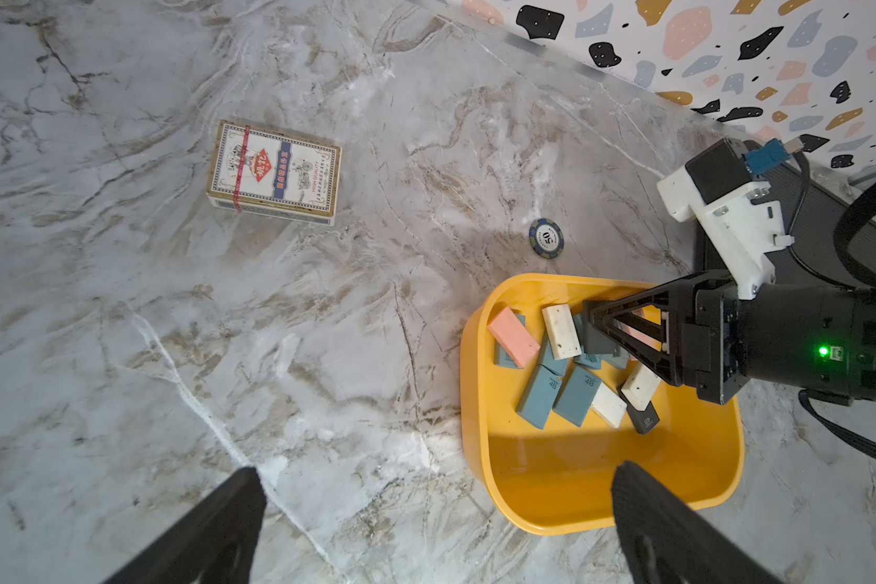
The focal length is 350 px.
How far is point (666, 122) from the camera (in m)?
0.46
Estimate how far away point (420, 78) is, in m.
0.35
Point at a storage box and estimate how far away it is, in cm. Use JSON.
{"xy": [274, 173], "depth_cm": 26.6}
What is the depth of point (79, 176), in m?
0.24
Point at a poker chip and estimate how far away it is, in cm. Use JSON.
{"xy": [546, 234], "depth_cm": 35.6}
